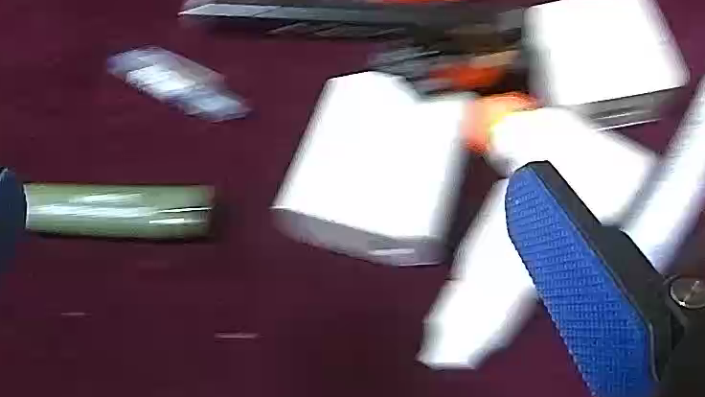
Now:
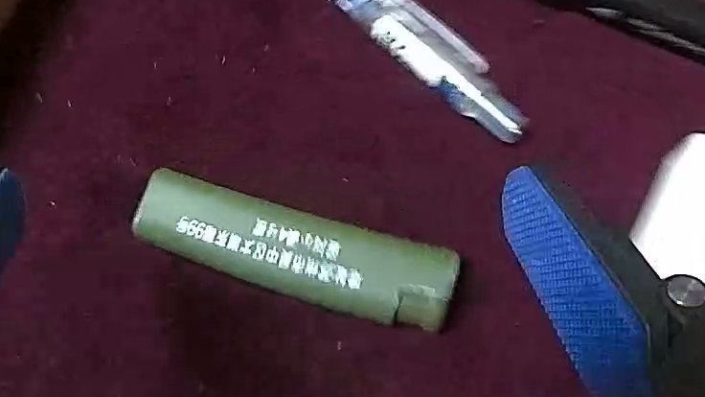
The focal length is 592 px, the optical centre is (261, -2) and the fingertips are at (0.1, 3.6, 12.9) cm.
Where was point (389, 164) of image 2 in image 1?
[161, 151]
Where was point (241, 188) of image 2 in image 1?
[83, 188]
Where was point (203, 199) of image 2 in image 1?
[58, 192]
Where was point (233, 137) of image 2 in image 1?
[72, 161]
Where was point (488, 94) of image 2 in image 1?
[223, 96]
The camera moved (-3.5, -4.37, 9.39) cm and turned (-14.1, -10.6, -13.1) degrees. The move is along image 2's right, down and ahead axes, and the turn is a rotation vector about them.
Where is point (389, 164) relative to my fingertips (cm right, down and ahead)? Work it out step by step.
In image 1: (161, 151)
Lens distortion: small
Without the rotation = (161, 151) rotated by (14.1, 10.6, 13.1) degrees = (258, -11)
Shift in y = -11 - 164 = -175 px
Pixels from centre = -11 - (-2) = -9 px
Depth = (focal length · move down - pixels from centre · move ahead) / shift = (592 · (-4.37) - (-9) · 9.39) / (-175) = (-2587.04 - (-84.51)) / (-175) = -2502.53 / (-175) = 14.3 cm
Right of the camera ≈ 3.2 cm
Down from the camera ≈ 4.2 cm
Offset = (right, down, depth) - fingertips = (3.2, 4.2, 14.3) - (0.1, 3.6, 12.9) = (3.1, 0.6, 1.4) cm
If I closed now, would that point be between the fingertips? maybe
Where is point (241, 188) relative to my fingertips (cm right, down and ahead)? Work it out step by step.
In image 1: (83, 188)
Lens distortion: noticeable, but triangulation still works here
Without the rotation = (83, 188) rotated by (14.1, 10.6, 13.1) degrees = (182, 3)
Shift in y = 3 - 188 = -185 px
Pixels from centre = 3 - (-2) = 5 px
Depth = (focal length · move down - pixels from centre · move ahead) / shift = (592 · (-4.37) - 5 · 9.39) / (-185) = (-2587.04 - 46.95) / (-185) = -2633.99 / (-185) = 14.2 cm
Right of the camera ≈ -0.5 cm
Down from the camera ≈ 4.8 cm
Offset = (right, down, depth) - fingertips = (-0.5, 4.8, 14.2) - (0.1, 3.6, 12.9) = (-0.6, 1.2, 1.3) cm
If I closed now, would that point be between the fingertips? maybe
